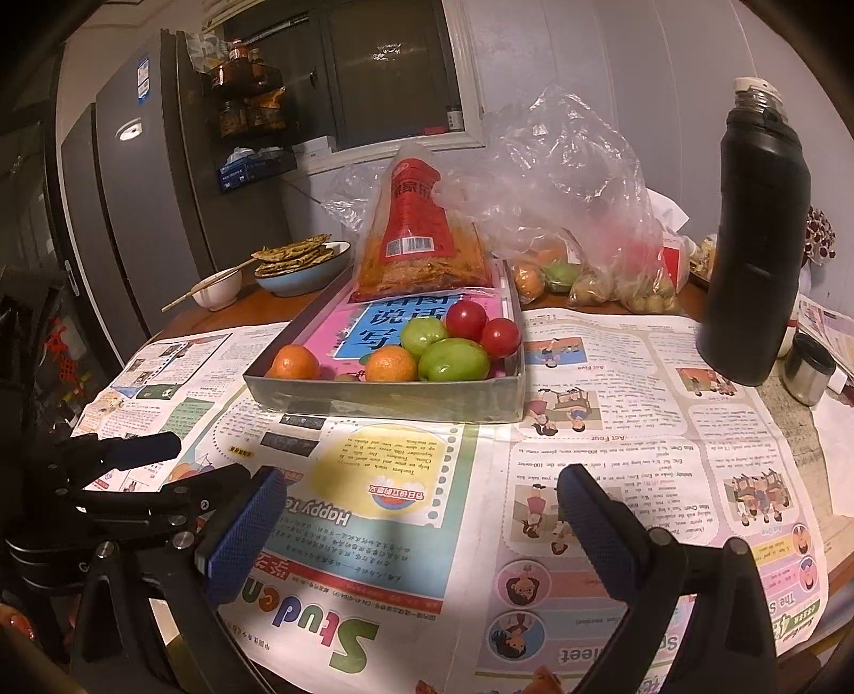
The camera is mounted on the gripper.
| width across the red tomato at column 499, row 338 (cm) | 2.9 |
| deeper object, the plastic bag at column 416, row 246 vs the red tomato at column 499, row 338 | plastic bag |
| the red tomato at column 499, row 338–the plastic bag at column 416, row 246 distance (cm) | 20.9 |
